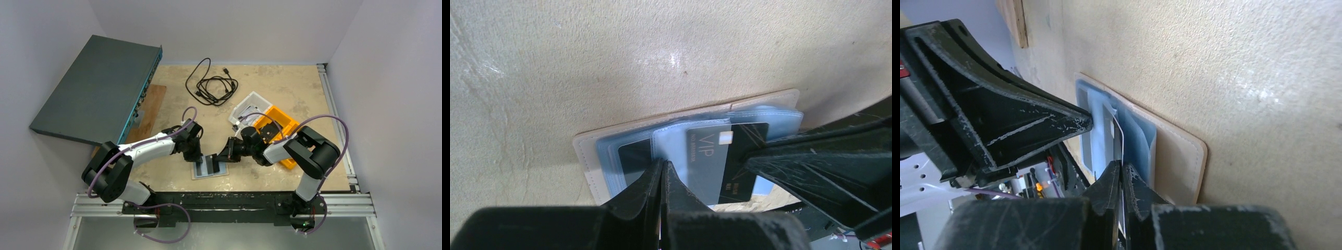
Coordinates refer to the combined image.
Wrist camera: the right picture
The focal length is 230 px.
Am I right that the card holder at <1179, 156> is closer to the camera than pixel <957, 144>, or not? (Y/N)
Y.
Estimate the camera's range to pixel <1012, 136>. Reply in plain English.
That's 6.7 inches.
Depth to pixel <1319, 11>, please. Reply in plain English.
Depth: 2.4 inches.
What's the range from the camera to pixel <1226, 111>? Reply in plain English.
Around 3.7 inches.
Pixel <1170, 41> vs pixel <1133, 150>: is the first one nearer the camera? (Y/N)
Y.
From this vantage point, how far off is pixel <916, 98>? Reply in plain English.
4.9 inches, roughly.
